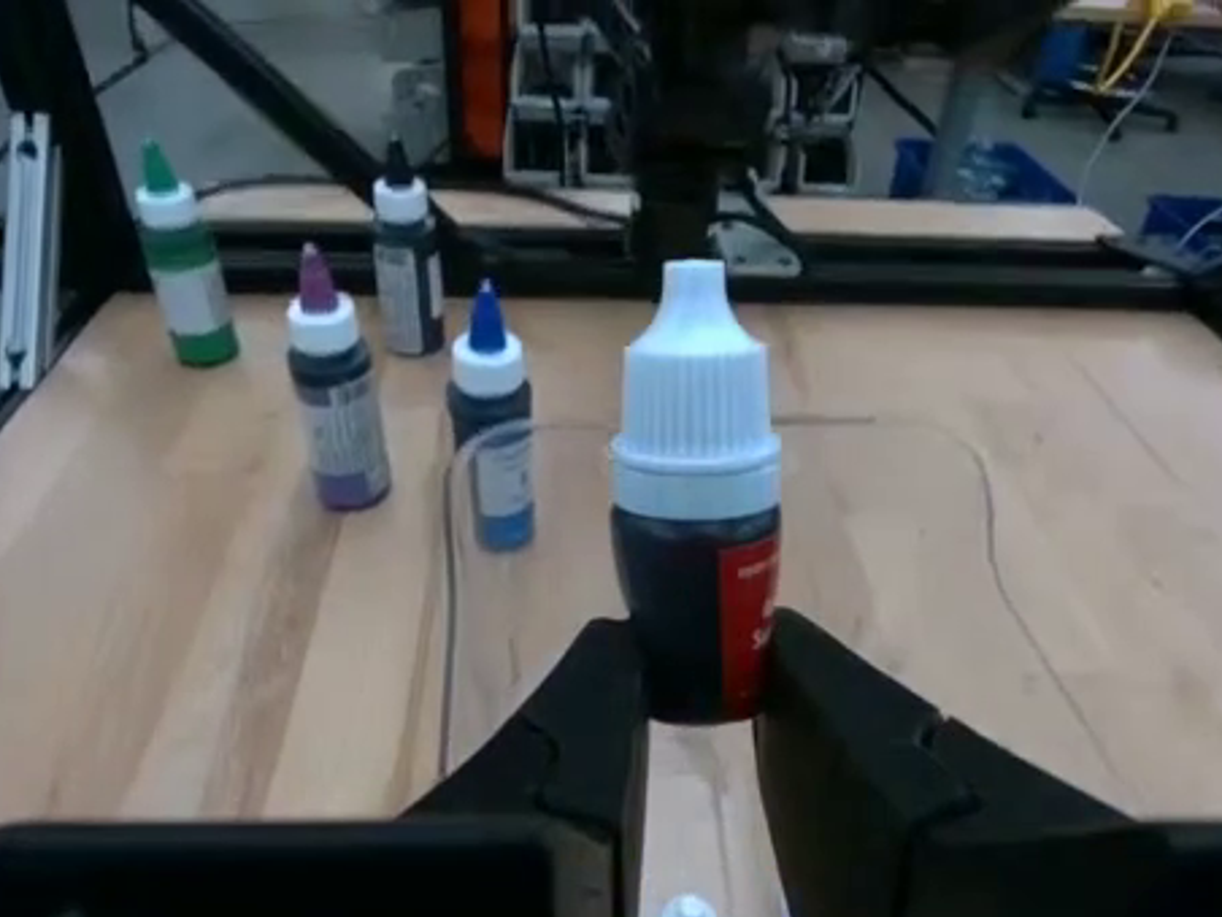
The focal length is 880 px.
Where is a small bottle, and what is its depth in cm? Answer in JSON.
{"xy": [179, 244], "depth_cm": 44.6}
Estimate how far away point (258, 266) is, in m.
0.55
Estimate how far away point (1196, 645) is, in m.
0.36
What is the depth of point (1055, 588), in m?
0.38
